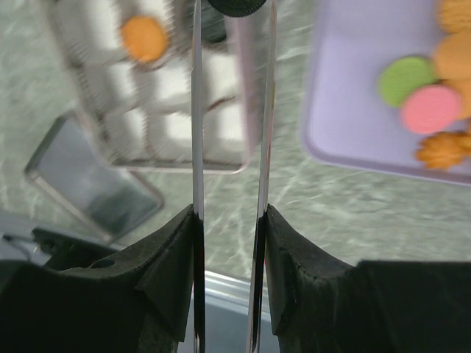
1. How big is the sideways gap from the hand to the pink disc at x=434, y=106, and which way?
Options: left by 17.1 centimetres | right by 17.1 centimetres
right by 17.1 centimetres
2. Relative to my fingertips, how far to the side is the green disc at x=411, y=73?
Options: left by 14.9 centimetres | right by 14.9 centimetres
right by 14.9 centimetres
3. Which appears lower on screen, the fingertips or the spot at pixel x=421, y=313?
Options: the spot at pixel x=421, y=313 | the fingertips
the spot at pixel x=421, y=313
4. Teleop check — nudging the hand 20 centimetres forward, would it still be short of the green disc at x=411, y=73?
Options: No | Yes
No
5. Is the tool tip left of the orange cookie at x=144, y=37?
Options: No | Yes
No
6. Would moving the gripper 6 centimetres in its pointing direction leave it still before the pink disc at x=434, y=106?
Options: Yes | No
Yes
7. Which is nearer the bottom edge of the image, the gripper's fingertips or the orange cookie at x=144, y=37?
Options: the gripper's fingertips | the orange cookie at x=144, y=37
the gripper's fingertips
